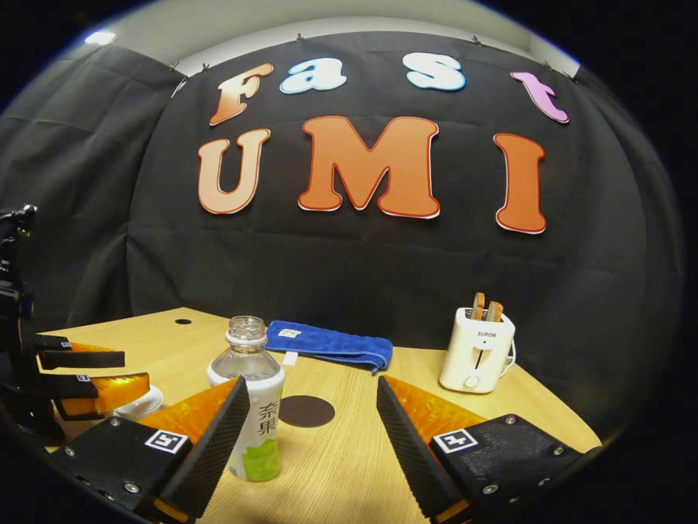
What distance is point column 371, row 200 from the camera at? 54.0 cm, roughly.
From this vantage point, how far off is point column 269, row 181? Close to 59.9 cm.
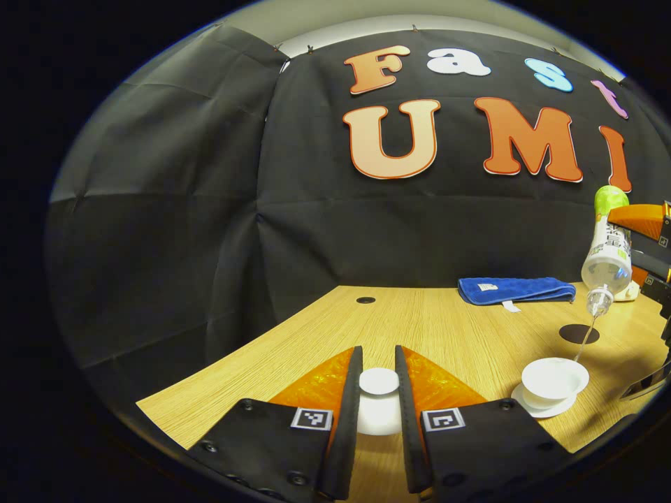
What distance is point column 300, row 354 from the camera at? 31.5 cm, roughly.
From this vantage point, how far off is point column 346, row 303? Close to 57.2 cm.
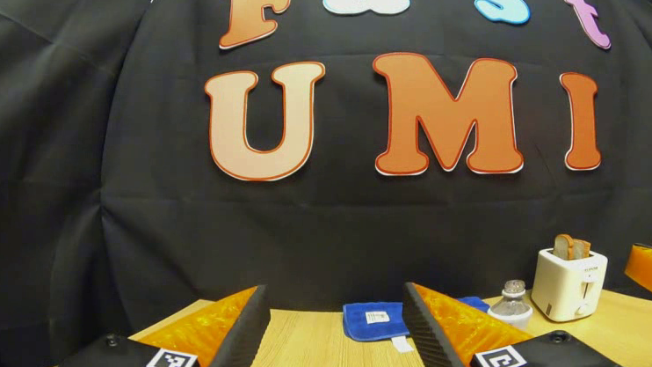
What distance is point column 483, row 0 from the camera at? 49.2 cm, roughly.
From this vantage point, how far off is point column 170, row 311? Close to 61.0 cm.
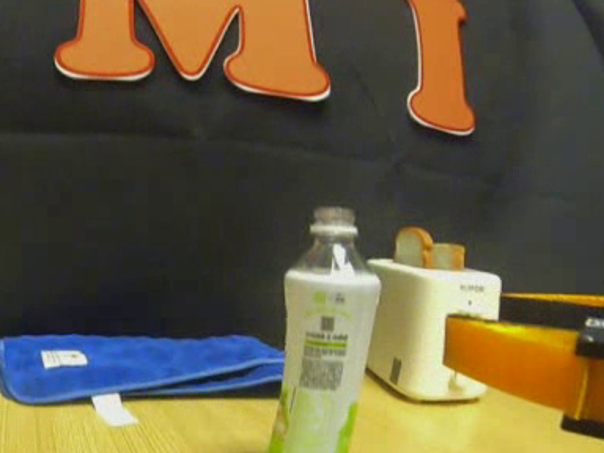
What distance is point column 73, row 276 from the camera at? 51.8 cm, roughly.
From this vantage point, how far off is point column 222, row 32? Close to 55.6 cm.
